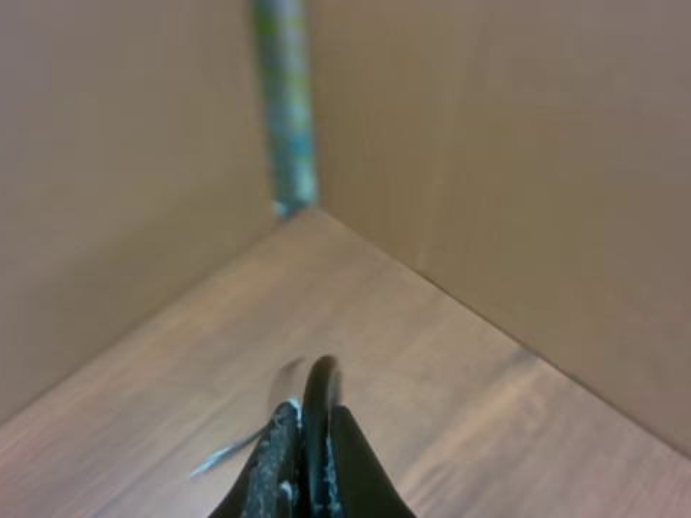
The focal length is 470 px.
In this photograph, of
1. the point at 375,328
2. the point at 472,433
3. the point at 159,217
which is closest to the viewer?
the point at 472,433

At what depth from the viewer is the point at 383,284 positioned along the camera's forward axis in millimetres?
651

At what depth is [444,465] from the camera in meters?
0.500

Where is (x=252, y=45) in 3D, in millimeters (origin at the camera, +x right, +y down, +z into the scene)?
(-109, -250, 539)

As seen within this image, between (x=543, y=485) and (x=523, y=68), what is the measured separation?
40.4cm

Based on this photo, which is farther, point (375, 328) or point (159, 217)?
point (375, 328)

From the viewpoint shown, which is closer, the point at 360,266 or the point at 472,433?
the point at 472,433

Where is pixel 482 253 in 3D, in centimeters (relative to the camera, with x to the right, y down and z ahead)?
(15.7, -0.6, 54.5)

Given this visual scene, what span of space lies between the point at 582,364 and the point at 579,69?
32.7cm

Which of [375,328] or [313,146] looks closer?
[375,328]

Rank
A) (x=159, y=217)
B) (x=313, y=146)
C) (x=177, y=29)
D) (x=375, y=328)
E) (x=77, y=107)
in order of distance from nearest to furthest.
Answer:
(x=77, y=107)
(x=177, y=29)
(x=159, y=217)
(x=375, y=328)
(x=313, y=146)

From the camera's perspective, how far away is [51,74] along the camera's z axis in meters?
0.394

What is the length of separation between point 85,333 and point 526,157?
53.3 cm

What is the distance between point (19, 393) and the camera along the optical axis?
0.530 m

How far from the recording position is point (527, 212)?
0.466m

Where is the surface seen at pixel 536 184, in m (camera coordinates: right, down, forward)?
(0.176, -0.069, 0.441)

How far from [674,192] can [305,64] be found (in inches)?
16.27

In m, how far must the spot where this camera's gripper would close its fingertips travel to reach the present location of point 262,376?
0.497

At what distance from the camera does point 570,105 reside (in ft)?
1.237

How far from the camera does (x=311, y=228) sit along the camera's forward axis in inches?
28.48

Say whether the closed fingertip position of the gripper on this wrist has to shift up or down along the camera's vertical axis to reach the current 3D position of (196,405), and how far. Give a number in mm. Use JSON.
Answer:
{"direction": "down", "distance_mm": 140}

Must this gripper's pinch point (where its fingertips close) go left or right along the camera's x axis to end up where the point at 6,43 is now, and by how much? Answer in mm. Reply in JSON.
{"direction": "left", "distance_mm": 268}

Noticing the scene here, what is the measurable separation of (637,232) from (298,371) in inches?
15.09

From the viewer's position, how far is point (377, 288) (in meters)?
0.648

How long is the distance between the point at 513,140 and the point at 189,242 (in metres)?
0.416

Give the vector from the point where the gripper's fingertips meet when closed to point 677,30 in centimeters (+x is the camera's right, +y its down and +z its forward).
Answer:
(21.5, -17.9, 20.9)

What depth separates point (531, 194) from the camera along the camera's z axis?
0.451 m
